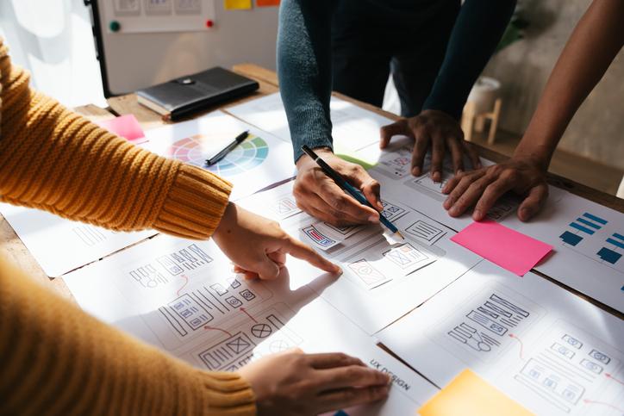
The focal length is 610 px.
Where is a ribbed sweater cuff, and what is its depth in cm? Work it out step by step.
Pixel: (194, 204)
Endpoints: (171, 233), (215, 176)
Size in pixels = √((215 - 171)² + (233 - 176)²) = 72 px
Physical size ≈ 7.2 cm
Distance from the camera = focal length × physical size / size in pixels = 610 × 7.2 / 72 = 61.0 cm
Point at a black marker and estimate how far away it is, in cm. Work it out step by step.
Pixel: (227, 148)
Endpoints: (206, 164), (248, 132)
Size in pixels = √((248 - 206)² + (164 - 132)²) = 53 px
Physical size ≈ 7.4 cm
Distance from the camera = focal length × physical size / size in pixels = 610 × 7.4 / 53 = 85.2 cm
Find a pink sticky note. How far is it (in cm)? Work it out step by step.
Pixel: (502, 245)
Endpoints: (458, 232), (542, 257)
Size in pixels = √((542 - 458)² + (257 - 232)²) = 88 px
Physical size ≈ 9.5 cm
Distance from the camera = focal length × physical size / size in pixels = 610 × 9.5 / 88 = 65.9 cm
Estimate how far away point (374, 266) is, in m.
0.626
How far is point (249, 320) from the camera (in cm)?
56.4
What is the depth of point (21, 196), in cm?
57.2
